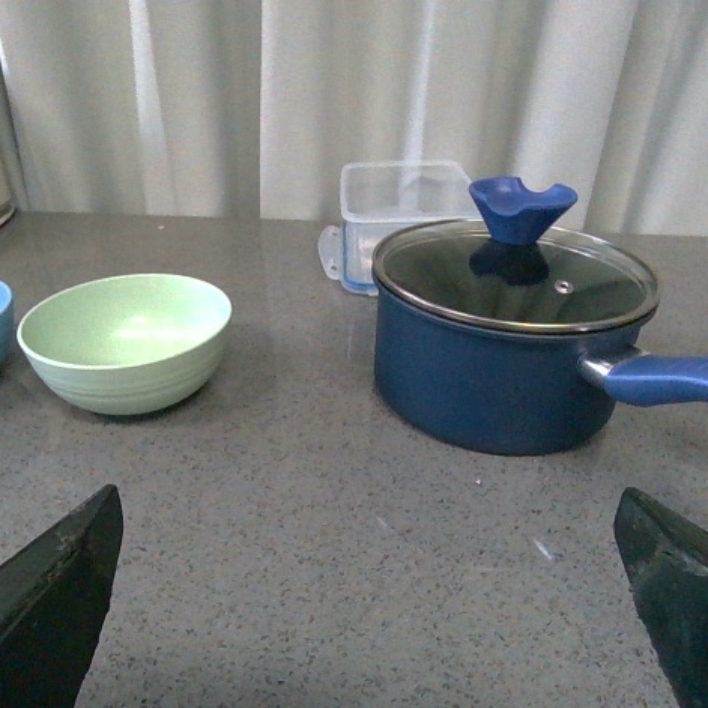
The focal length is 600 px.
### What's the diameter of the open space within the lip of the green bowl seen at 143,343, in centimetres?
13 cm

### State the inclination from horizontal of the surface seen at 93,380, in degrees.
78 degrees

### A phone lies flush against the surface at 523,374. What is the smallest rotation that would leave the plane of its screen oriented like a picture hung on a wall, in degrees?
4 degrees

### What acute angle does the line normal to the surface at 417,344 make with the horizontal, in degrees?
5 degrees

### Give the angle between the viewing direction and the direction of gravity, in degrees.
61 degrees

